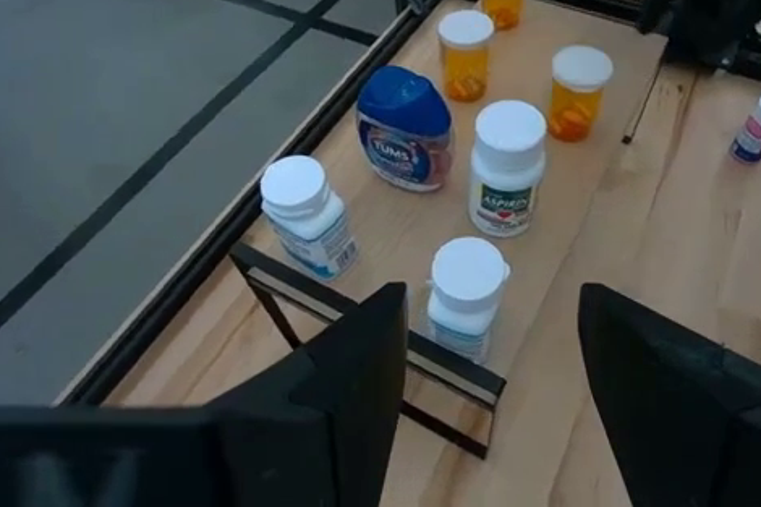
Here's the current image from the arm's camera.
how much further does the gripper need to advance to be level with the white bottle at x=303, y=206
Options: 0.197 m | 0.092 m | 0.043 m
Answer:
0.197 m
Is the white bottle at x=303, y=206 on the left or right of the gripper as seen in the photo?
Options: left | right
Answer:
left
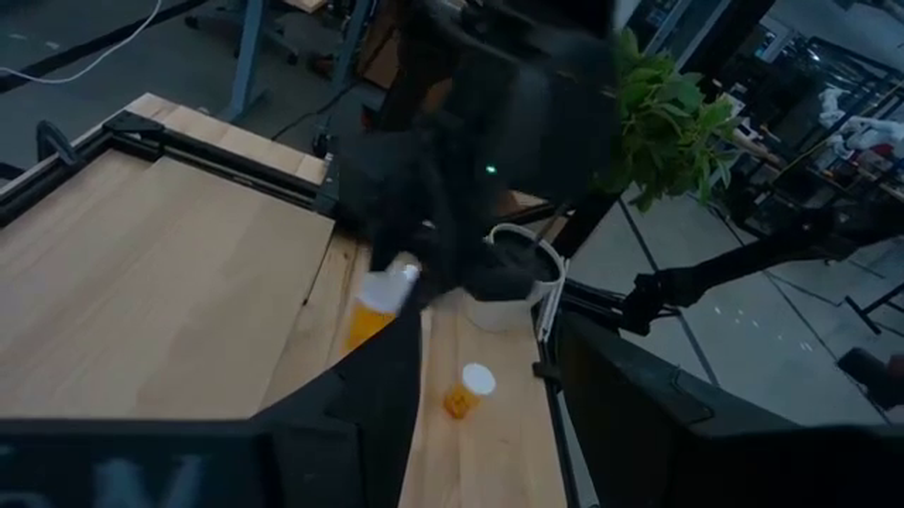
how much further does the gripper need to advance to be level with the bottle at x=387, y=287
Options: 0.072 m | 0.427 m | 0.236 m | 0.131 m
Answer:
0.236 m
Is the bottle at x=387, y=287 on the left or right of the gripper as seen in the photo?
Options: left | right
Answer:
left
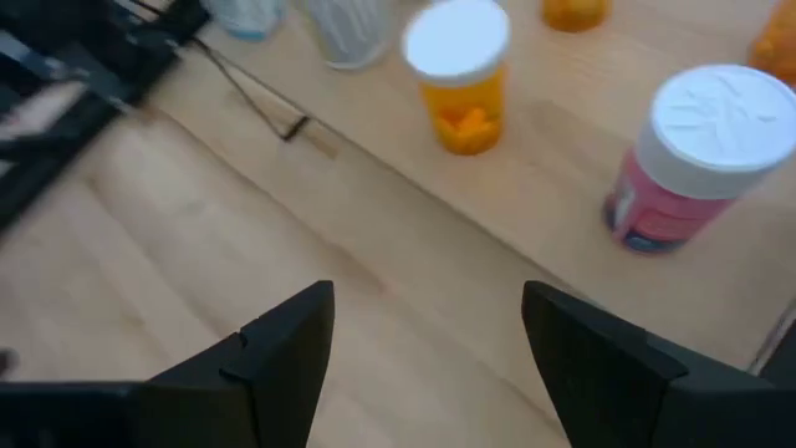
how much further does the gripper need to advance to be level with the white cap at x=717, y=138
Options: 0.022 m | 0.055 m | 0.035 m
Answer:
0.022 m
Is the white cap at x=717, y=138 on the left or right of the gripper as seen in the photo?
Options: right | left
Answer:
right
